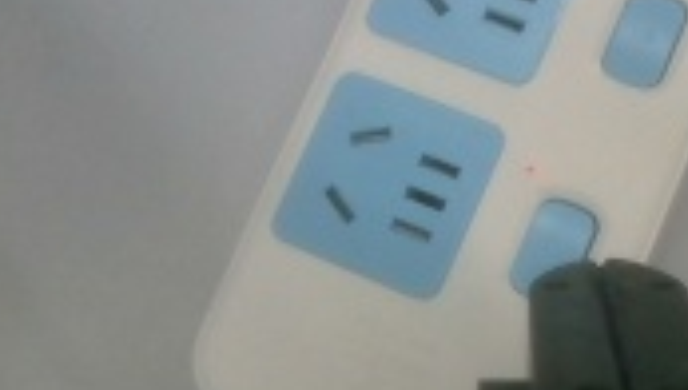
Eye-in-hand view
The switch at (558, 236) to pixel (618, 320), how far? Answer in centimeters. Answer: Roughly 6 centimeters in a straight line.
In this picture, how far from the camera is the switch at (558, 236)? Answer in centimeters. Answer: Approximately 15 centimeters.
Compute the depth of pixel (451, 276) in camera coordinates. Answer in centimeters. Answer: I'd estimate 15 centimeters.
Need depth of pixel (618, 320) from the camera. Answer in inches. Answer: Its depth is about 4 inches.
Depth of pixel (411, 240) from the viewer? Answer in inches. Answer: Roughly 6 inches from the viewpoint.
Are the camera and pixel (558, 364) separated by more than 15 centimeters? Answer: no
